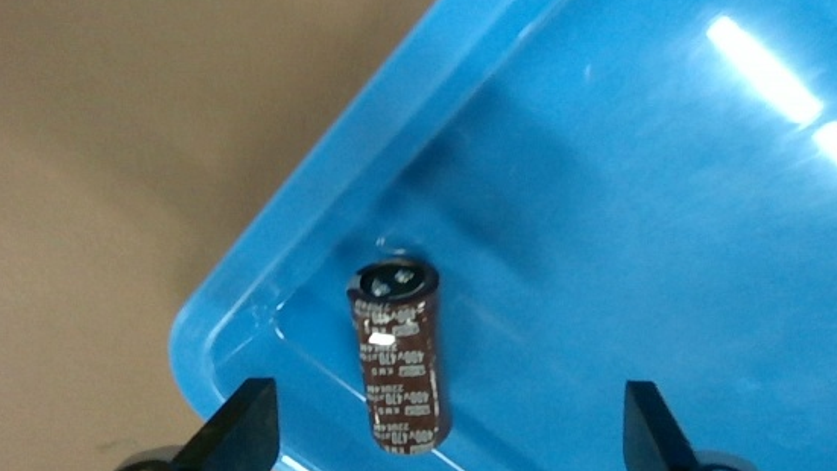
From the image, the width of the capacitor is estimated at three centimetres.
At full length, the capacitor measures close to seven centimetres.
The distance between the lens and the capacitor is nineteen centimetres.
